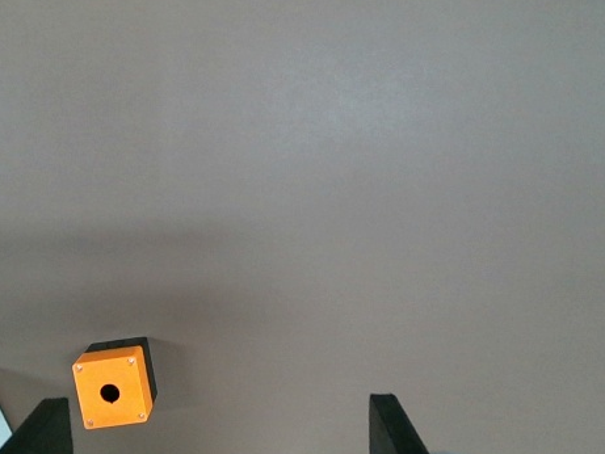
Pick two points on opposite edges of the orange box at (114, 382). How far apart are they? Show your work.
Real size ≈ 9.5 cm
Edge pixels: (109, 341), (120, 424)
Size in pixels = √((120 - 109)² + (424 - 341)²) = 84 px
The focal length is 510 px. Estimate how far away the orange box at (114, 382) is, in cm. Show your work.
Depth = focal length × real size / size in pixels = 510 × 9.5 / 84 = 57.7 cm
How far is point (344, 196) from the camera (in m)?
0.588
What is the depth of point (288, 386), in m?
0.617
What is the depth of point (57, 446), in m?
0.140
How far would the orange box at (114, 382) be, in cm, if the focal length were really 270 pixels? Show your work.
Depth = focal length × real size / size in pixels = 270 × 9.5 / 84 = 30.5 cm
